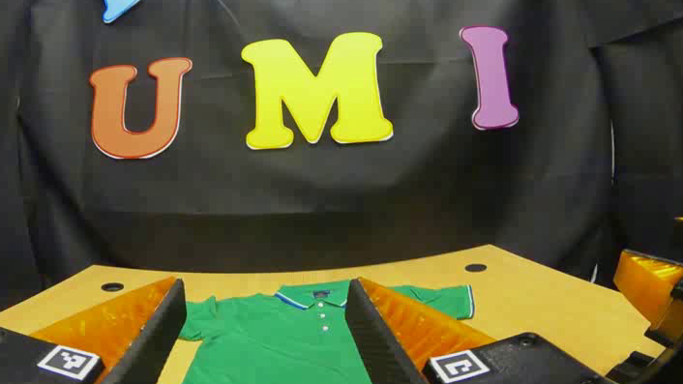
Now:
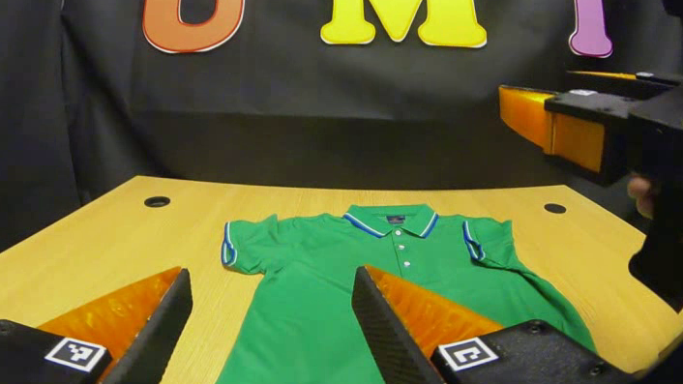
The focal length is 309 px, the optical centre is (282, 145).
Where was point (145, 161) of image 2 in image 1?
[99, 255]
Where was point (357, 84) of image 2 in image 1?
[278, 184]
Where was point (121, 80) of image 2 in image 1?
[75, 179]
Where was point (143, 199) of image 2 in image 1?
[100, 285]
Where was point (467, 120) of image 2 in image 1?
[380, 205]
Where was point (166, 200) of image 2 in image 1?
[120, 286]
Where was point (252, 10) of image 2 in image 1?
[187, 119]
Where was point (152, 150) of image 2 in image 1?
[105, 247]
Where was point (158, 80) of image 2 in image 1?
[107, 183]
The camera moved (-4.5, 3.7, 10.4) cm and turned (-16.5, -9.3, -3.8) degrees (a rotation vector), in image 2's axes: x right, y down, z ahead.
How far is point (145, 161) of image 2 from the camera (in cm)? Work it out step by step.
Same point in image 1: (99, 255)
Lens distortion: too large to triangulate
Estimated depth ~ 75.5 cm
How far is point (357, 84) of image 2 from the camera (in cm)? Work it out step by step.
Same point in image 1: (278, 184)
Lens distortion: too large to triangulate
Estimated depth ~ 59.5 cm
